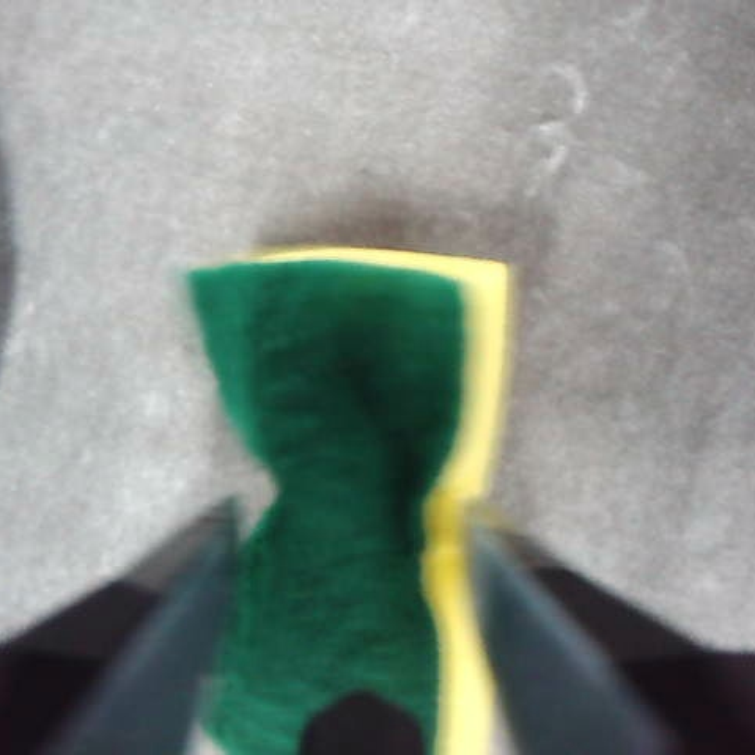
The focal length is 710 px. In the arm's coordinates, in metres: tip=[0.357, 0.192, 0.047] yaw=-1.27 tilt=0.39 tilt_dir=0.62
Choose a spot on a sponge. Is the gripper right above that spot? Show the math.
Sponge: pixel (360, 360)
Going straight down, the gripper lands at: (355, 503)
Offset right in the picture: about 0.000 m
Offset up in the picture: about 0.028 m
Picture right, in the arm's axes = (cos(yaw), sin(yaw)) = (cos(-1.27), sin(-1.27)) = (0.296, -0.955)
Picture up, in the arm's axes = (-sin(yaw), cos(yaw)) = (0.955, 0.296)
Move = offset right * picture right + offset up * picture up = 0.000 * (0.296, -0.955) + 0.028 * (0.955, 0.296) = (0.027, 0.008) m
Goal = tip + move = (0.357, 0.192) + (0.027, 0.008) = (0.384, 0.200) m
Distance to move = sqrt(0.027^2 + 0.008^2) = 0.028 m
Lined up (within 0.02 m)? 0.028 >= 0.02, so no
